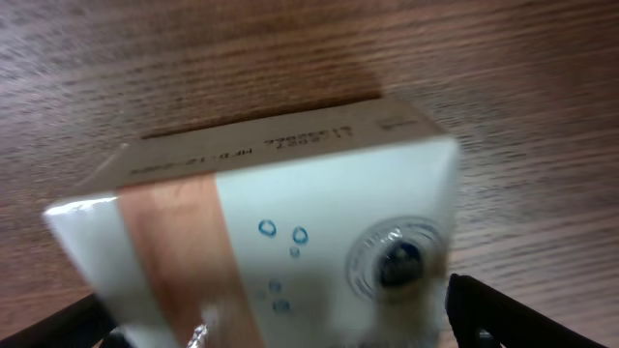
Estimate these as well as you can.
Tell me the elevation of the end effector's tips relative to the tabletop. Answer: I'd estimate 2 cm.
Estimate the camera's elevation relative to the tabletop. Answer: The camera is at 9 cm.
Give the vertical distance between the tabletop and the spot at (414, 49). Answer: It's 0 cm up.
